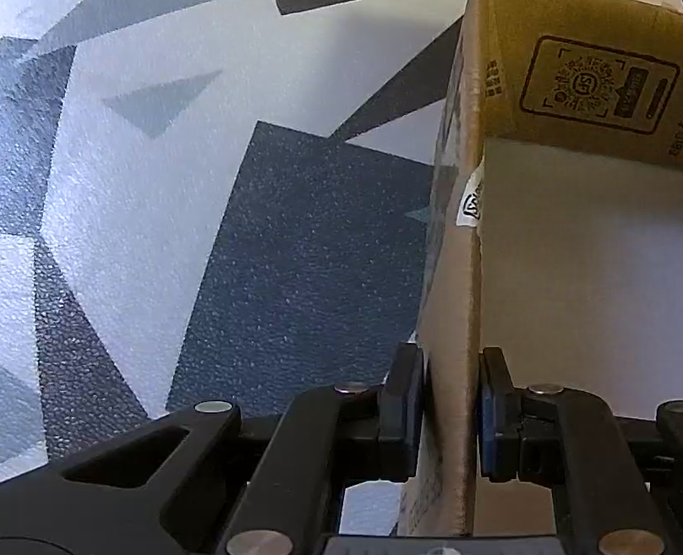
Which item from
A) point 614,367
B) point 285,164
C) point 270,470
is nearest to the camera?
point 270,470

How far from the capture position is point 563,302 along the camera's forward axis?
0.218m

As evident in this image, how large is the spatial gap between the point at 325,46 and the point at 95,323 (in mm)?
189

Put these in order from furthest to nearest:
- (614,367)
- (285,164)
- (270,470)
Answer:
(285,164) → (614,367) → (270,470)

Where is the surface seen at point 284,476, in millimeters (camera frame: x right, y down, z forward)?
(-8, 25, 76)

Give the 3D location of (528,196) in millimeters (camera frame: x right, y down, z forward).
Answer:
(75, -32, 240)

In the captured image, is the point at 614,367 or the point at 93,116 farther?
the point at 93,116

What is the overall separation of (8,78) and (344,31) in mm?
190

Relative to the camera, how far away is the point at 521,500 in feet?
0.578

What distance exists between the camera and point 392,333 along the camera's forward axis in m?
0.227

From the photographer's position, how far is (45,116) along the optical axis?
27.6 centimetres

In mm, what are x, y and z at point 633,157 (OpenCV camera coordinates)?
(128, -51, 248)

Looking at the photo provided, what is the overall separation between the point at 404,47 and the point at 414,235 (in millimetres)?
128

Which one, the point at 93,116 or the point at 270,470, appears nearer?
the point at 270,470

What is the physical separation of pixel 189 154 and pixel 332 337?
10.9 centimetres

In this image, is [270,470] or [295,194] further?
[295,194]

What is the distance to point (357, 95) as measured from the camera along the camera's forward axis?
0.973 ft

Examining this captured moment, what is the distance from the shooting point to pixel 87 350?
0.215 metres

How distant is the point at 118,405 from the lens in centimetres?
20.5

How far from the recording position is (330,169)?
26.9cm

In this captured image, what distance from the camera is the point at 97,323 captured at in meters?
0.221

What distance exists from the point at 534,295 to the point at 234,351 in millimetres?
110

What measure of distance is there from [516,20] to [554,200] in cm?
7.5
